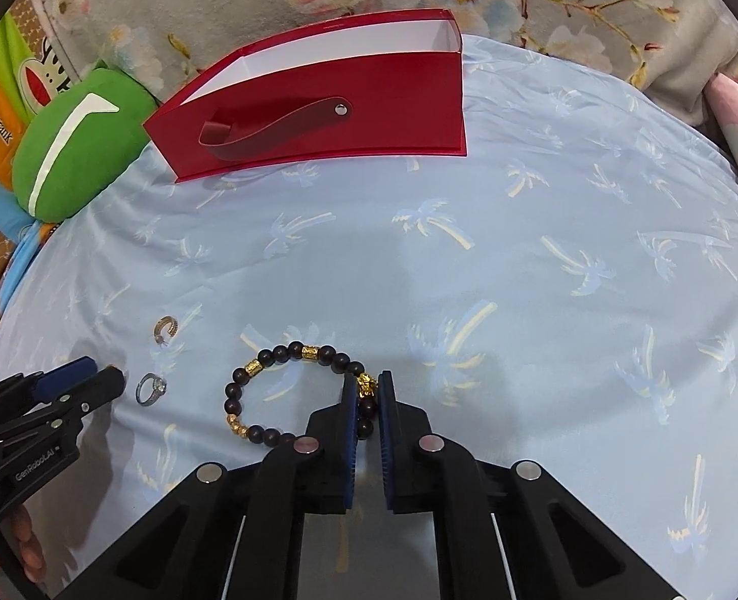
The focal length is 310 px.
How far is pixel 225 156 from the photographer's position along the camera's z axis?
23.7 cm

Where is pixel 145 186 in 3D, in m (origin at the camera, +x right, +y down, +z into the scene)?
(-0.301, -0.156, 0.325)

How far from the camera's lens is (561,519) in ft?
0.159

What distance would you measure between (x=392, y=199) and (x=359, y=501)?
0.183 meters

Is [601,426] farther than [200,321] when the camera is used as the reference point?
No

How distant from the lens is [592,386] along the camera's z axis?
11.3 cm

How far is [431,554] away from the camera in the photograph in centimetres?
8.6

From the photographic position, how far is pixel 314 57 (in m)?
0.364

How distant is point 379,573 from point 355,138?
288 millimetres

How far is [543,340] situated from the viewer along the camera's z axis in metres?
0.131

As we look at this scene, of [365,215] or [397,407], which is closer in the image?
[397,407]

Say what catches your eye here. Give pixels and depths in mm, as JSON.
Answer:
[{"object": "blue sheet", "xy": [543, 269], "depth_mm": 156}]

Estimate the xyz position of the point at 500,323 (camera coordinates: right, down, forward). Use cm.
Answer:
(6.3, 1.1, 14.1)

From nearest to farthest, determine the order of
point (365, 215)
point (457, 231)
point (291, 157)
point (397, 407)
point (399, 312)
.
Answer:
point (397, 407) → point (399, 312) → point (457, 231) → point (365, 215) → point (291, 157)

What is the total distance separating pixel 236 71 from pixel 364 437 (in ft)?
1.701

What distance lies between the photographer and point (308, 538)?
9.5 cm

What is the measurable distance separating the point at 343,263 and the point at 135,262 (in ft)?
0.655

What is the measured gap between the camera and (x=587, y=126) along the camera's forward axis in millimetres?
259
